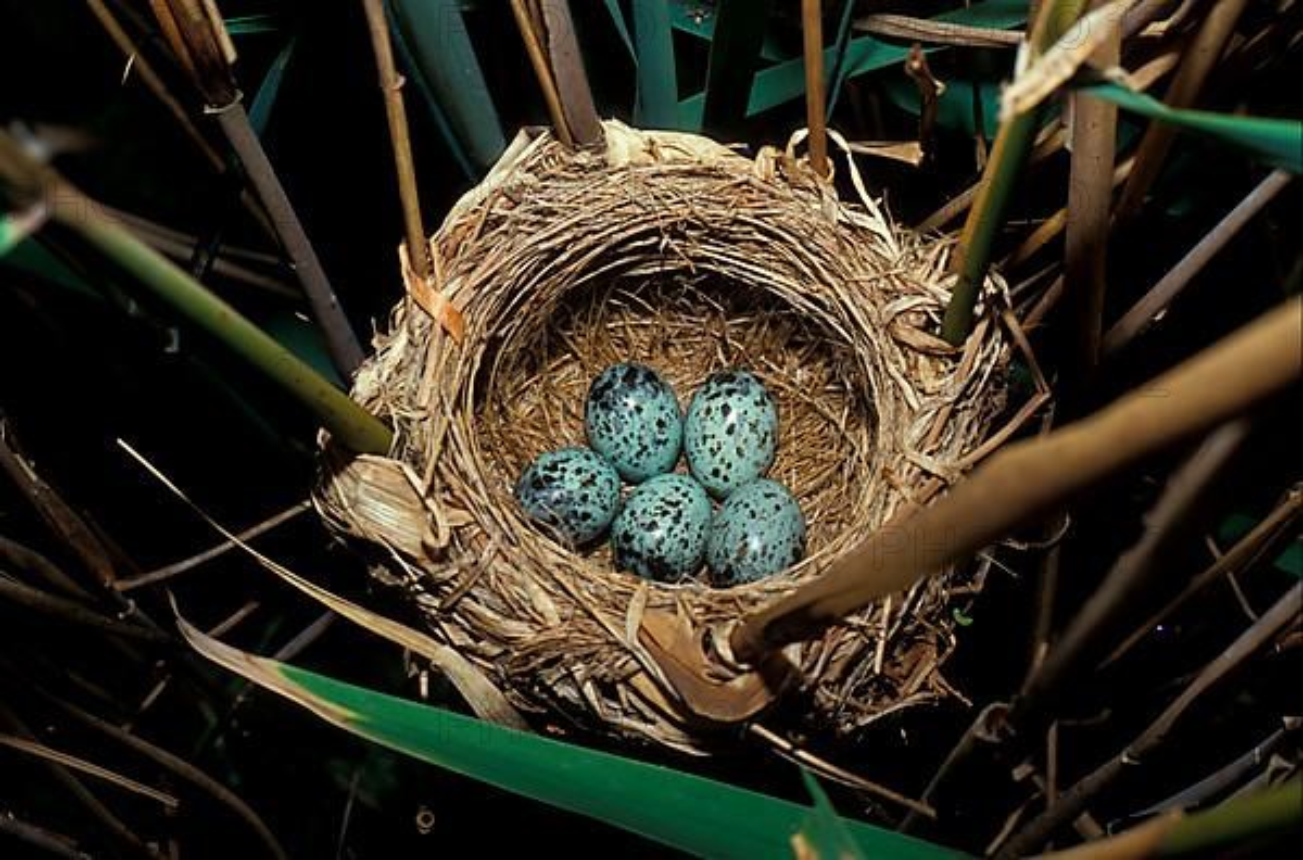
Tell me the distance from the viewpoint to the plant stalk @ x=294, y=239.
40.4cm
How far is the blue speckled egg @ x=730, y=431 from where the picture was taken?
52.0cm
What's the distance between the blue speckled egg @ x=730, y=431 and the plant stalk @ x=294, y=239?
15.1cm
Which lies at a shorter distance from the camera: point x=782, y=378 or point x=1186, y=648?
point x=1186, y=648
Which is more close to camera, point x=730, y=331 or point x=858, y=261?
point x=858, y=261
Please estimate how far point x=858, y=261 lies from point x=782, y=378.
9.1cm
